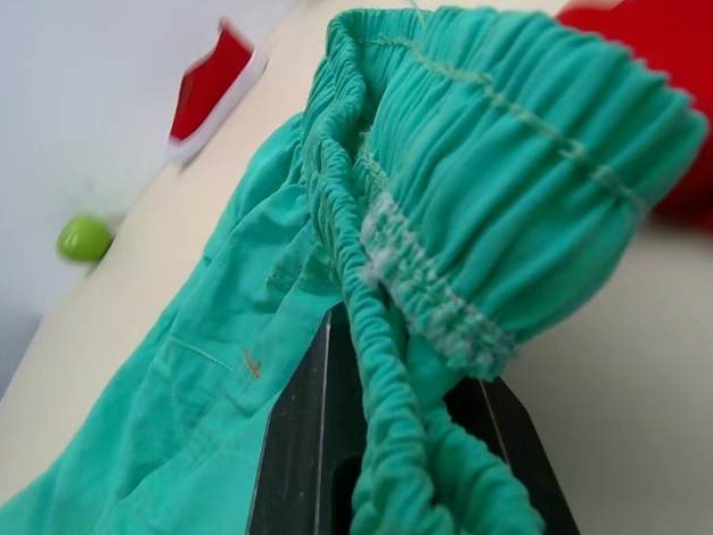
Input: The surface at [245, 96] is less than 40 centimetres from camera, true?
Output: no
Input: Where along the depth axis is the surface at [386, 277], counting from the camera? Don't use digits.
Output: six centimetres
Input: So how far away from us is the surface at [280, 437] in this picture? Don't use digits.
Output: six centimetres
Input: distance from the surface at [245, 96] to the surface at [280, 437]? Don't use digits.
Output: fifty-four centimetres
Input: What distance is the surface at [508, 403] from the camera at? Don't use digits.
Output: six centimetres
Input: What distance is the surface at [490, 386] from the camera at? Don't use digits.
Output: seven centimetres
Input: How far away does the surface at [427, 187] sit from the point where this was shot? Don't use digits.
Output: six centimetres
